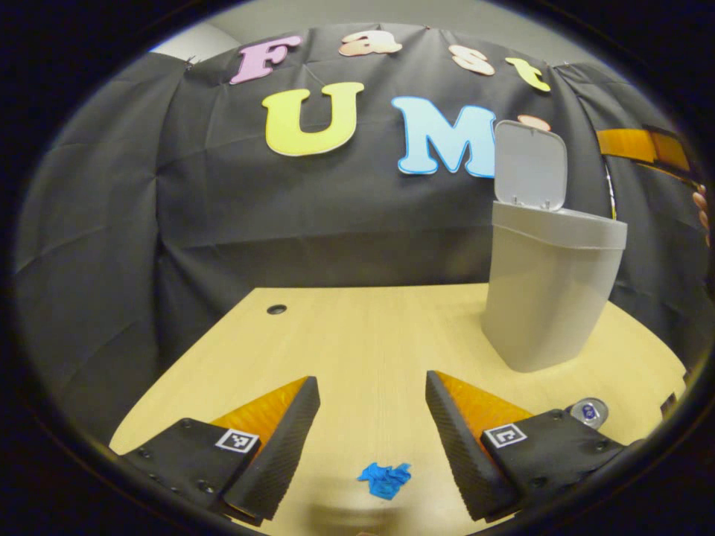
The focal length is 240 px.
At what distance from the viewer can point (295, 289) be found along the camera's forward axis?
776mm

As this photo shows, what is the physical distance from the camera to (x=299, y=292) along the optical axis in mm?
752

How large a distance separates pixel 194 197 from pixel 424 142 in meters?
0.818

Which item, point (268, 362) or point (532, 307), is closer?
point (532, 307)

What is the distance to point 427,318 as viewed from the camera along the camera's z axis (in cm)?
54.6

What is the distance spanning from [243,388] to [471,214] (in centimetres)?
80.2

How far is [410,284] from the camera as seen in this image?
0.777m

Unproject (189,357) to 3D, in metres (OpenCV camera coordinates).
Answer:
(-0.381, 0.225, 0.403)

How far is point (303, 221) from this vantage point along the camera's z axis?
0.717 m

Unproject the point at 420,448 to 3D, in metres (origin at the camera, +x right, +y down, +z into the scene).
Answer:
(0.080, 0.263, 0.213)

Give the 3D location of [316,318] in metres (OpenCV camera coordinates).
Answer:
(-0.105, 0.144, 0.584)

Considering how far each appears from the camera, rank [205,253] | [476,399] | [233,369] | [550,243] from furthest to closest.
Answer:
1. [205,253]
2. [233,369]
3. [550,243]
4. [476,399]

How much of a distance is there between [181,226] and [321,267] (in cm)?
59.0

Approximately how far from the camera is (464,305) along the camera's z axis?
59.0 centimetres

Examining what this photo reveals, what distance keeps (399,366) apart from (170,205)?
98.7 cm

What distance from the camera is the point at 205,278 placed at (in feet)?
2.593

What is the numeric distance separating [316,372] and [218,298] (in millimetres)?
646

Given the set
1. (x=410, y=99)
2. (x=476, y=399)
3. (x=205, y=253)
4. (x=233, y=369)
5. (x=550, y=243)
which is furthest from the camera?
(x=205, y=253)

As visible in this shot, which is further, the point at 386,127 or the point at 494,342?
the point at 386,127

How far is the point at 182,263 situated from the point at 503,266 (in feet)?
3.425

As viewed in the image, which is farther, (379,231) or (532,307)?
(379,231)

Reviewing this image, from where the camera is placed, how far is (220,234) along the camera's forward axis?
0.734 meters

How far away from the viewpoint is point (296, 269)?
77.1 centimetres
